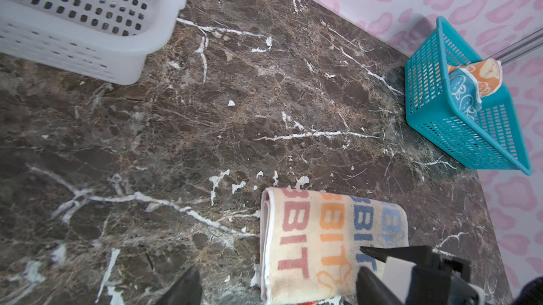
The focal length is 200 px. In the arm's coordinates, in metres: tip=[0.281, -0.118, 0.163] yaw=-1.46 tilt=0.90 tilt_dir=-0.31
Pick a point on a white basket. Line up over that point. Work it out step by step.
White basket: pixel (57, 33)
Where the gripper would land: (210, 255)
Offset right in the picture ≈ -0.123 m
Offset up in the picture ≈ 0.128 m
Picture right, in the arm's axes = (cos(yaw), sin(yaw)) = (cos(-1.46), sin(-1.46)) = (0.111, -0.994)
Picture up, in the arm's axes = (-sin(yaw), cos(yaw)) = (0.994, 0.111)
Move = offset right × picture right + offset up × picture up = -0.123 × (0.111, -0.994) + 0.128 × (0.994, 0.111) = (0.114, 0.136) m
Goal = tip + move = (0.281, -0.118) + (0.114, 0.136) = (0.395, 0.018) m
Distance to move = √(0.114² + 0.136²) = 0.177 m
Lined up to begin with (within 0.02 m)? 0.177 ≥ 0.02, so no
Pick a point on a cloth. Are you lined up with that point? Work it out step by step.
Cloth: pixel (317, 227)
Where the gripper would land: (210, 255)
Offset right in the picture ≈ 0.137 m
Offset up in the picture ≈ 0.028 m
Picture right, in the arm's axes = (cos(yaw), sin(yaw)) = (cos(-1.46), sin(-1.46)) = (0.111, -0.994)
Picture up, in the arm's axes = (-sin(yaw), cos(yaw)) = (0.994, 0.111)
Move = offset right × picture right + offset up × picture up = 0.137 × (0.111, -0.994) + 0.028 × (0.994, 0.111) = (0.043, -0.133) m
Goal = tip + move = (0.281, -0.118) + (0.043, -0.133) = (0.324, -0.251) m
Distance to move = √(0.043² + (-0.133)²) = 0.140 m
Lined up (within 0.02 m)? 0.140 ≥ 0.02, so no
